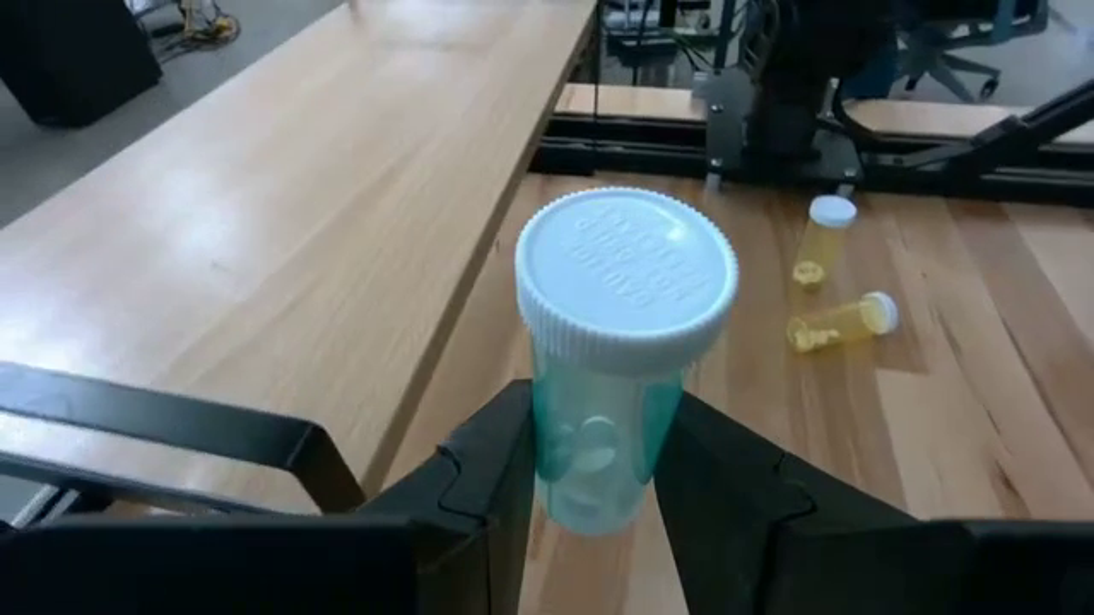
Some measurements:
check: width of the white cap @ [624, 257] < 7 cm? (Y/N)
Y.
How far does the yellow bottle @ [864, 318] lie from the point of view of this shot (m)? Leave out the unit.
0.34
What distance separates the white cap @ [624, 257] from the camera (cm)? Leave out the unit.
7
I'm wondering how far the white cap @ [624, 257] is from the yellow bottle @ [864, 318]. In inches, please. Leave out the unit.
13
